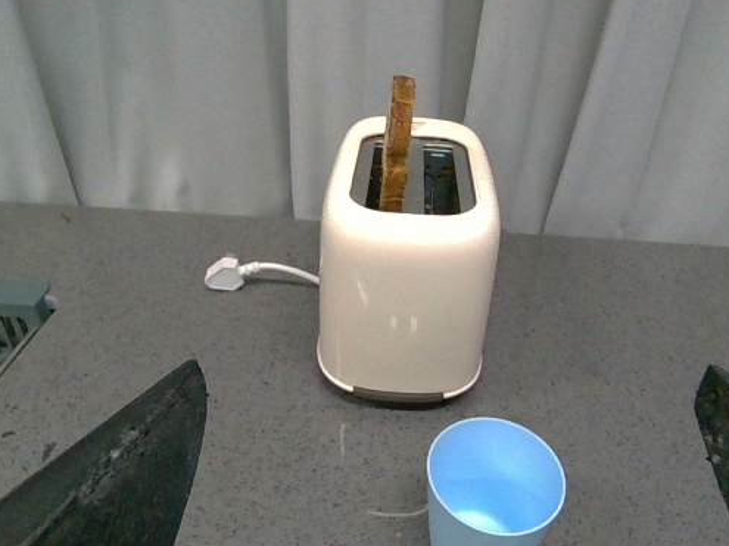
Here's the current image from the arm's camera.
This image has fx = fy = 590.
Input: I need to know which is nearer the camera, point (527, 89) or point (86, 456). Answer in a sentence.
Output: Point (86, 456) sits closer.
Input: Checking: how far is point (168, 181) from my camera right now? Use centimeters. Roughly is fine. Tell me briefly.
Output: About 73 centimeters from the camera.
Input: between point (293, 396) and point (666, 270) which is further from camera
Tell me briefly.
Output: point (666, 270)
Input: Where along the depth axis is point (692, 214), counting from the camera? Use centimeters. Roughly is fine. Answer in a sentence.
Output: Its depth is about 68 centimeters.
Input: What depth does the camera see point (293, 19) at? Use centimeters. Roughly is fine. Answer in a sentence.
Output: It's about 60 centimeters away.
Input: how far is point (666, 270) from point (86, 456) in real life
Use centimeters. Roughly is fine. Tell me briefly.
Output: Close to 69 centimeters.
